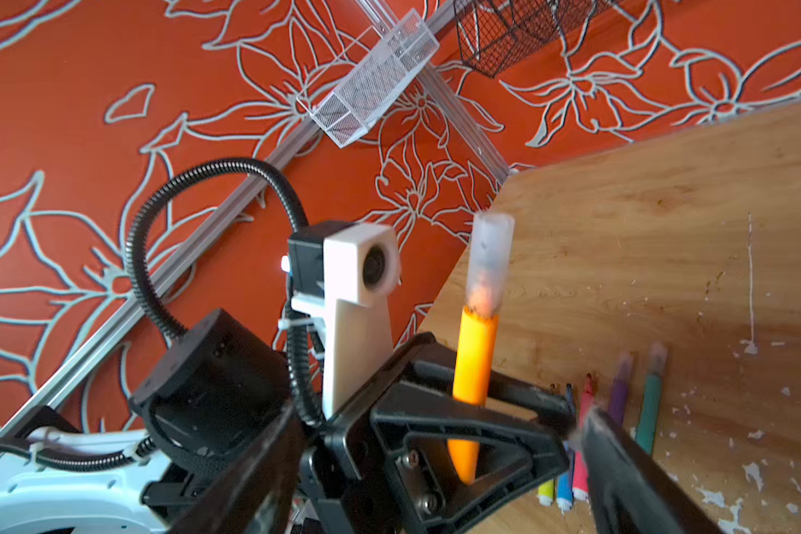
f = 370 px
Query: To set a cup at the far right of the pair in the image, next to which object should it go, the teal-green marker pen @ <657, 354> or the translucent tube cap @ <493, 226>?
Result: the teal-green marker pen
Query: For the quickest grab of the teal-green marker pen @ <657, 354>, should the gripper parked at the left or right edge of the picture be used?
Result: right
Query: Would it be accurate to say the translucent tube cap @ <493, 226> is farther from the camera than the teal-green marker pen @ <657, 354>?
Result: no
